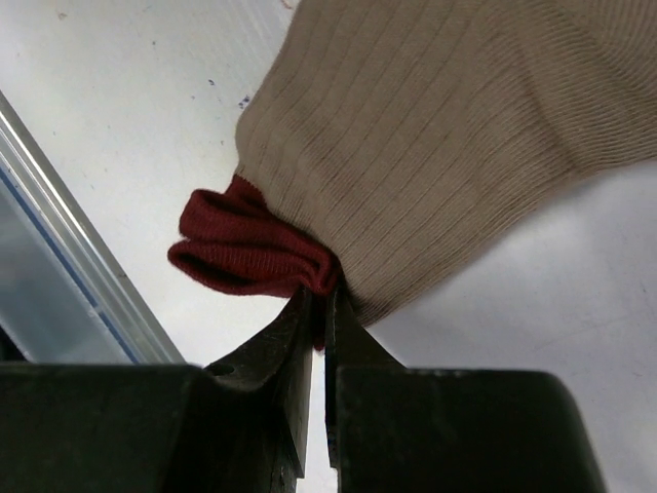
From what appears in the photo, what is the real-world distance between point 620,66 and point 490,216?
4.1 cm

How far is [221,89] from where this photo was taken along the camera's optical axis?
0.466ft

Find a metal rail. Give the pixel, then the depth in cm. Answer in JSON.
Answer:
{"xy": [72, 236], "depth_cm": 28.6}

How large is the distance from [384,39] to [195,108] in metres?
0.085

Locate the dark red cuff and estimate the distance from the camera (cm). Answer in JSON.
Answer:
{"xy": [246, 247], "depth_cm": 13.9}

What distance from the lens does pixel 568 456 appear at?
0.097 ft

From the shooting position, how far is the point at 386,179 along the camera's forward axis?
0.116 meters

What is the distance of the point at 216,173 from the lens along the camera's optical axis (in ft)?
0.542

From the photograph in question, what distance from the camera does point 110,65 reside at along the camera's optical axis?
6.77 inches

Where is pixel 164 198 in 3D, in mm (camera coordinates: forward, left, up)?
(197, 84, 22)

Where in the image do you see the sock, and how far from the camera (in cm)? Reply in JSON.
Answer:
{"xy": [452, 144], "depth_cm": 10.3}

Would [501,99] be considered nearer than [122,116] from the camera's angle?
Yes

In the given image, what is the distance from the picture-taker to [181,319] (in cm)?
25.1

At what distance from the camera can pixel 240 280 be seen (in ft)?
0.465

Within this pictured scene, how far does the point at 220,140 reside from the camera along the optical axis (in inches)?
6.09

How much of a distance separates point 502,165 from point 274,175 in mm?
73

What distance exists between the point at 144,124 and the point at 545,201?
16.4 centimetres

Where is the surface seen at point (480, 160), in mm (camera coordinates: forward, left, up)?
(100, -36, 21)

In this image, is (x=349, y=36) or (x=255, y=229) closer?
(x=349, y=36)

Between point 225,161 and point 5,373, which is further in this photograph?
point 225,161
